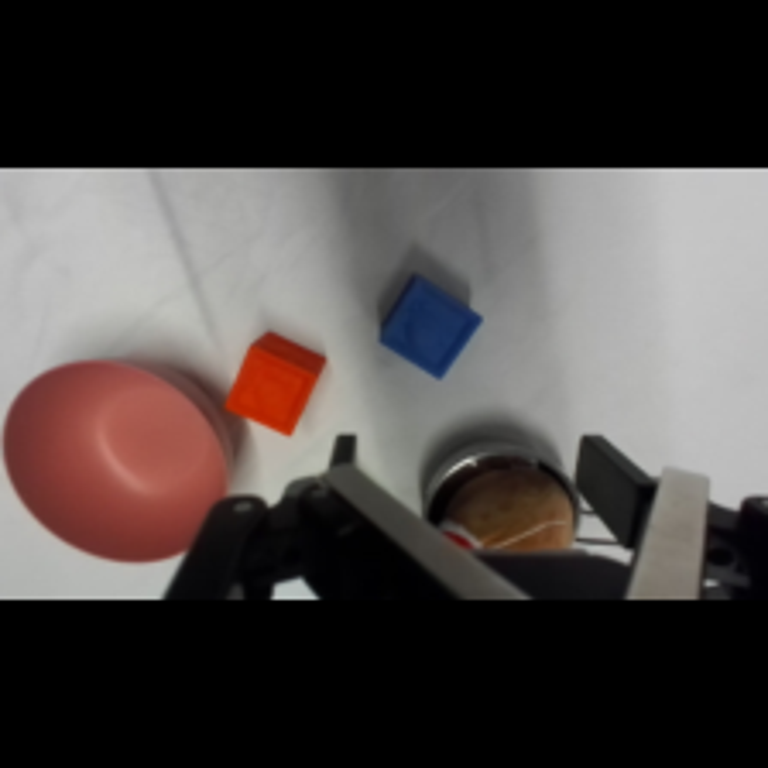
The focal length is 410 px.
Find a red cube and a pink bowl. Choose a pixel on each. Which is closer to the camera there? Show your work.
Red cube: pixel (276, 378), depth: about 30.9 cm
Pink bowl: pixel (111, 461), depth: about 37.5 cm
Depths: 30.9 < 37.5
Answer: red cube
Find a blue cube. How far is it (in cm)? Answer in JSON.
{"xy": [430, 324], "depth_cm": 29.6}
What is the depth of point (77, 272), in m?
0.335
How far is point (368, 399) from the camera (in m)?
0.365
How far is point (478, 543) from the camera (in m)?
0.312
